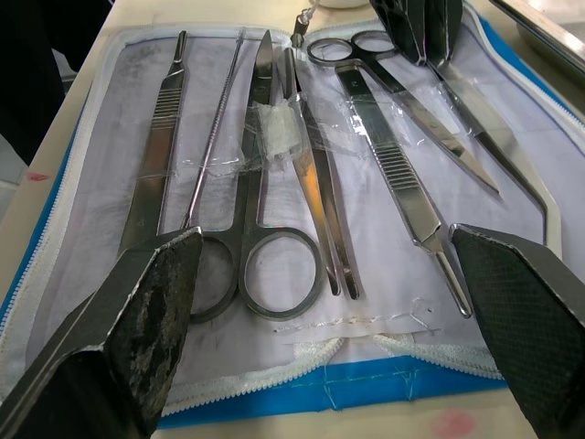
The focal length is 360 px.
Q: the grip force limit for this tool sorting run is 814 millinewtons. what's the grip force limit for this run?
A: the grip force limit is 814 millinewtons.
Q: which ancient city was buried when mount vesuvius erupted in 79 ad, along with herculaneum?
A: pompeii
Q: What's the range from the camera to the point at (347,404)? Use a full sentence.
A: The point at (347,404) sits 0.077 meters from the camera.
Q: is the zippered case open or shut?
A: open
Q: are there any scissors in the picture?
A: yes, there are
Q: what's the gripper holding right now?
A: nothing
